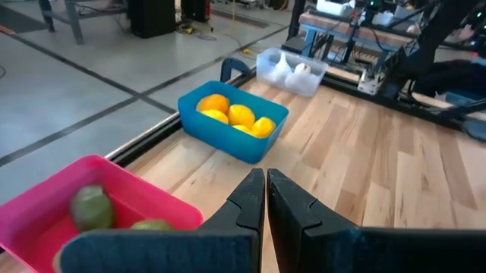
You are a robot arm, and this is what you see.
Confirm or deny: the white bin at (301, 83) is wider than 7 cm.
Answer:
Yes.
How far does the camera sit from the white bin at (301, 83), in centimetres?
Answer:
Roughly 66.7 cm.
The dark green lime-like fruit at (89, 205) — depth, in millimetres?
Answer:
Roughly 281 mm.
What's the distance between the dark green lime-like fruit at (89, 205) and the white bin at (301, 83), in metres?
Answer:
Roughly 0.557 m.
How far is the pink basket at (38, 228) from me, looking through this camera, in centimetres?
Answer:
Roughly 29.2 cm.
